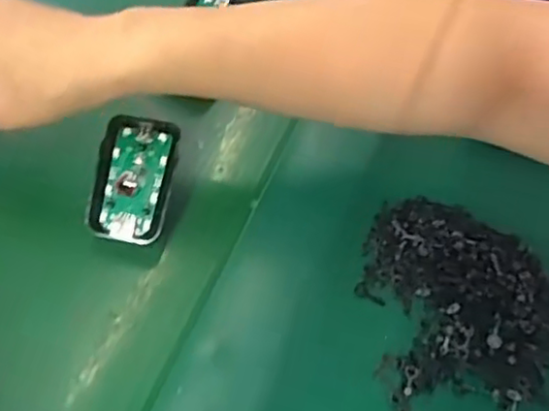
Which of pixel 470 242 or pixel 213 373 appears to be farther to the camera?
pixel 470 242

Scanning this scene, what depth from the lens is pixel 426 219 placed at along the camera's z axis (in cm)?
39.7

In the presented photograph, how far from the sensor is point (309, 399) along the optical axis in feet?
1.121

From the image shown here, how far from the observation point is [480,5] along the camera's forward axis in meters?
0.306

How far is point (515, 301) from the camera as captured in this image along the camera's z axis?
378 mm

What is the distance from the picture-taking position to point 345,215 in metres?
0.394

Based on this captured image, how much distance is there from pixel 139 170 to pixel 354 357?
0.153 m

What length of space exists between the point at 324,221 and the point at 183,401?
128 millimetres

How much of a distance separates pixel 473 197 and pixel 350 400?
5.83 inches

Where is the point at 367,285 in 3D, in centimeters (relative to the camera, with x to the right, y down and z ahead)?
(5.0, 4.2, 37.6)

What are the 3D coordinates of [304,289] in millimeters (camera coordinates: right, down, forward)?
(15, 44, 368)

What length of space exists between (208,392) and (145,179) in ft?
0.382

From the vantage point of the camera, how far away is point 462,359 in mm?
362

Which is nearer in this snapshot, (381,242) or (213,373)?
(213,373)

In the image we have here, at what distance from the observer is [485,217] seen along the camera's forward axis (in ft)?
1.338

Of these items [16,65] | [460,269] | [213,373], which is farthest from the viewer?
[460,269]

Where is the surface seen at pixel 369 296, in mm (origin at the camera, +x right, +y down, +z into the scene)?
(51, 48, 374)

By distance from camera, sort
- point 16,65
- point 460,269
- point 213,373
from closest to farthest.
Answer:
1. point 16,65
2. point 213,373
3. point 460,269

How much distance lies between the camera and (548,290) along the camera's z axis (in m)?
0.391

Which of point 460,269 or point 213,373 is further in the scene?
point 460,269

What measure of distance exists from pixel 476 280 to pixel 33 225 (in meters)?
0.257

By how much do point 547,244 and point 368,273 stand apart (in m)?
0.111

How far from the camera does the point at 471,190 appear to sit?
0.412 meters
